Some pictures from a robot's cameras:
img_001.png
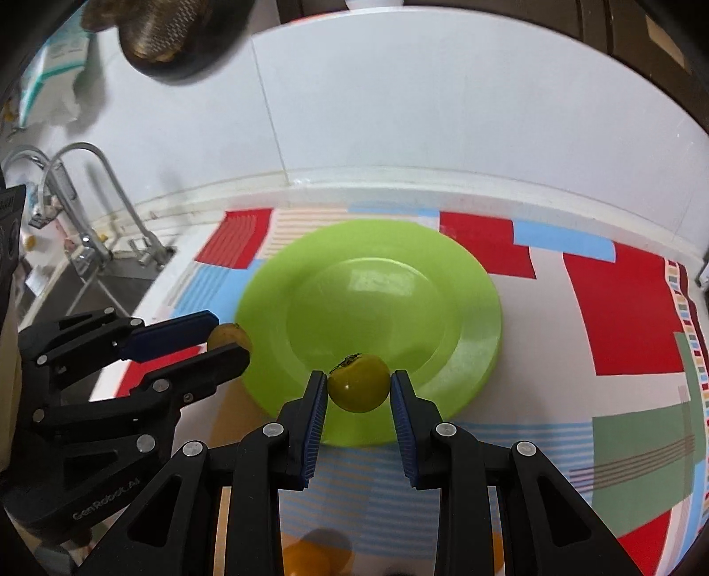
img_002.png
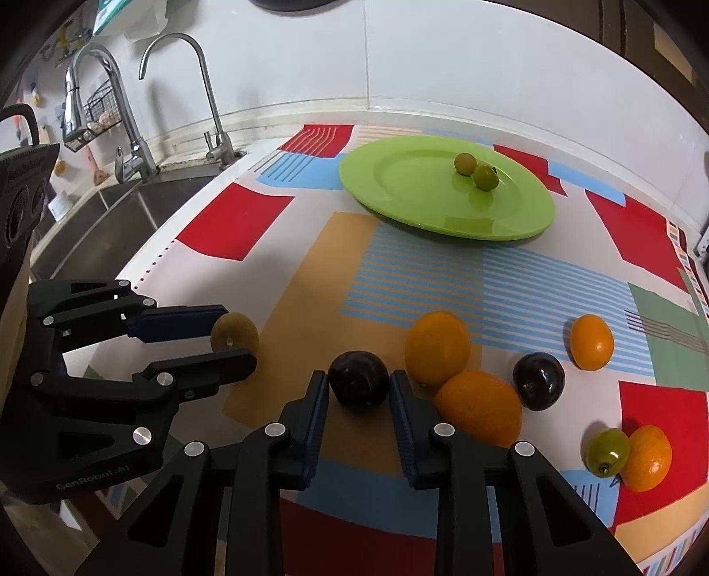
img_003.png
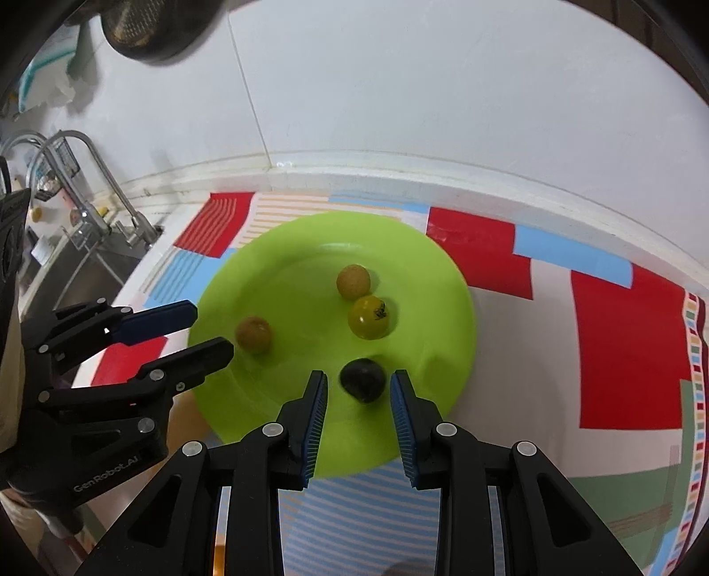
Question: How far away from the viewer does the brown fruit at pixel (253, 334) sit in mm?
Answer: 179mm

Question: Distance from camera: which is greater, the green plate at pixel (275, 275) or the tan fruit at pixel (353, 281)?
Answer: the green plate

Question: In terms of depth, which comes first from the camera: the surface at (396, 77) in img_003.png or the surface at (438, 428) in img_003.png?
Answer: the surface at (438, 428) in img_003.png

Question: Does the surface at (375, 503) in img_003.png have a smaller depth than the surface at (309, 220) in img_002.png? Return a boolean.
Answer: true

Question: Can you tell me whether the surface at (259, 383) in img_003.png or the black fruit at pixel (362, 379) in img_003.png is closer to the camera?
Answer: the black fruit at pixel (362, 379) in img_003.png

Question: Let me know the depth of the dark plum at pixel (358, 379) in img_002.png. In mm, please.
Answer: 111mm

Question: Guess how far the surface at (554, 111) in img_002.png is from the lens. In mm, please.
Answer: 235mm

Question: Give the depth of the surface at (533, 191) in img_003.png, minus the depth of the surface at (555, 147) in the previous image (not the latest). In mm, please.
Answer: -64mm

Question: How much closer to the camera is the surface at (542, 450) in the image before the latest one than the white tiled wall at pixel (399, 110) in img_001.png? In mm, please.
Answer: 118mm

